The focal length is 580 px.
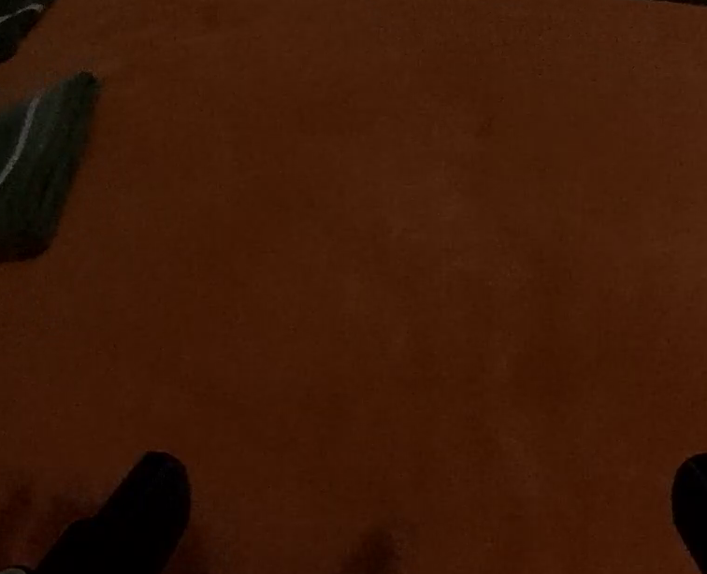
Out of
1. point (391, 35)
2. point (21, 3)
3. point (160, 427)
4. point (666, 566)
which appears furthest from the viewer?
point (21, 3)

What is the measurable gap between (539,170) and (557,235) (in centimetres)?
5.1

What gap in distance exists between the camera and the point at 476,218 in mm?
333

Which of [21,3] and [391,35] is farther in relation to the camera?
[21,3]

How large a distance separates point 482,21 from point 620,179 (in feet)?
0.64

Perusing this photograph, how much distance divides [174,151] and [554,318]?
0.965 ft

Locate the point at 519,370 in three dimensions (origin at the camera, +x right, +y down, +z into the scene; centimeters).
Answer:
(8.3, 4.2, 28.0)

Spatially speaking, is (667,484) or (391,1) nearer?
(667,484)

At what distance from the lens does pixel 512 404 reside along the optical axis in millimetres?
272

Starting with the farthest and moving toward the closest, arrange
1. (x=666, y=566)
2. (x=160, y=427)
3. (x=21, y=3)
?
(x=21, y=3), (x=160, y=427), (x=666, y=566)

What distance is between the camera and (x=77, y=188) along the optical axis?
0.41 m

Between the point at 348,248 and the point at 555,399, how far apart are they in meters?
0.15

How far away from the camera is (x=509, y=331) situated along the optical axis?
293 millimetres

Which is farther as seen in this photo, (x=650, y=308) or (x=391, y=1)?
(x=391, y=1)

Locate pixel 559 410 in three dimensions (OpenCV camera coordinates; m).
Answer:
(0.100, 0.061, 0.265)

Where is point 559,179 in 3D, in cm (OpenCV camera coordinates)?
(12.7, -6.7, 33.8)

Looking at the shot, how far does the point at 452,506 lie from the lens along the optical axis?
0.824ft

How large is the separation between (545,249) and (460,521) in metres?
0.16

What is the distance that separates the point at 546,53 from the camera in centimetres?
40.3

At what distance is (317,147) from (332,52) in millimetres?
110

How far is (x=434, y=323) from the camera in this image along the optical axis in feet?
0.99

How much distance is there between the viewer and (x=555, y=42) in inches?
16.10

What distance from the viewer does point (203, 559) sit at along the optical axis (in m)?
0.26
